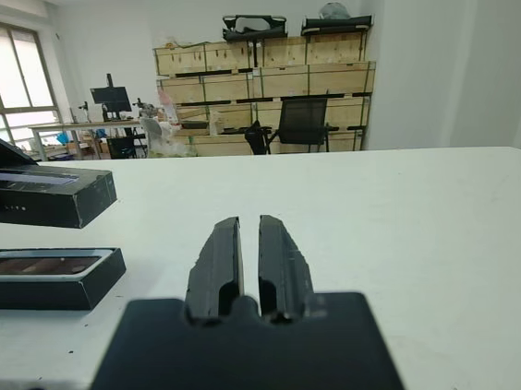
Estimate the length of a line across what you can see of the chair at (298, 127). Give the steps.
True size ~ 38.5 cm
Edges: (298, 97), (299, 144)
Size in pixels = sqrt((299 - 298)**2 + (144 - 97)**2) = 47 px
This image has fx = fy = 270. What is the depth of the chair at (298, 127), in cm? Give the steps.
Depth = focal length * true size / size in pixels = 270 * 38.5 / 47 = 221.2 cm
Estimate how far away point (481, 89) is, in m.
2.057
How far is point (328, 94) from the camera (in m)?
2.470
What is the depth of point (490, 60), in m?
1.972
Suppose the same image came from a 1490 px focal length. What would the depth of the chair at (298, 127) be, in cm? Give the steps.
Depth = focal length * true size / size in pixels = 1490 * 38.5 / 47 = 1220.5 cm
